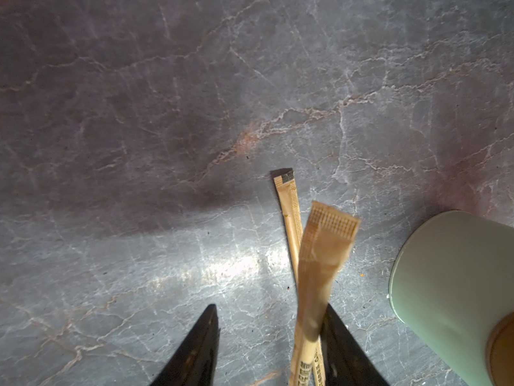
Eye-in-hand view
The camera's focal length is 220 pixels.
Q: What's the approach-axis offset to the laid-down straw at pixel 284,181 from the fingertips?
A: Approximately 2.3 inches.
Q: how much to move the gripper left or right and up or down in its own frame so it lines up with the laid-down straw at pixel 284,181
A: Right 0.4 inches, up 1.3 inches.
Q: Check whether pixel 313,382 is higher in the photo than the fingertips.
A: No.
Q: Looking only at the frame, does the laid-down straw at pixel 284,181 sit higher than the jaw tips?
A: Yes.
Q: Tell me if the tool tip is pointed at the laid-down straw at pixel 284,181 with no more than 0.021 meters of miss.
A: no
